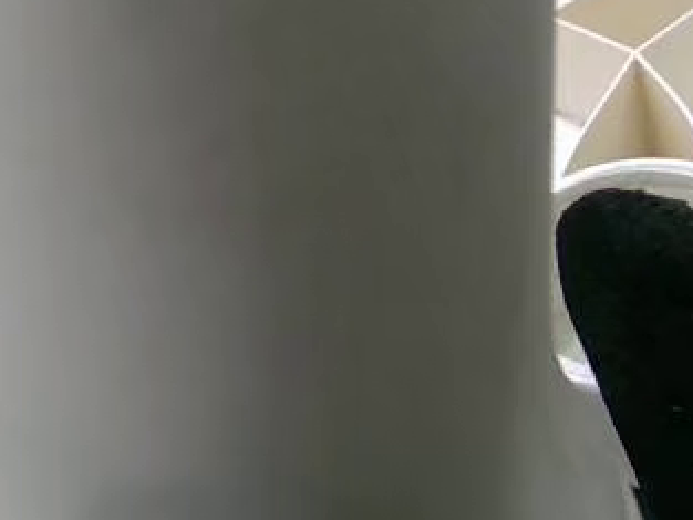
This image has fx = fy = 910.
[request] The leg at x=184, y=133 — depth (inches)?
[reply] 2.0
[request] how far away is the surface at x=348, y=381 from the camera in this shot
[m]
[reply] 0.059
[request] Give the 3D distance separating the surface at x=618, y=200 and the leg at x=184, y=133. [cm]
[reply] 5.4
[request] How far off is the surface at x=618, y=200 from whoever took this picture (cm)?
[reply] 9.1
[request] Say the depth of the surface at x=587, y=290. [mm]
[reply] 92
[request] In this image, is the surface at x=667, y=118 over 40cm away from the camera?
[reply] Nope.
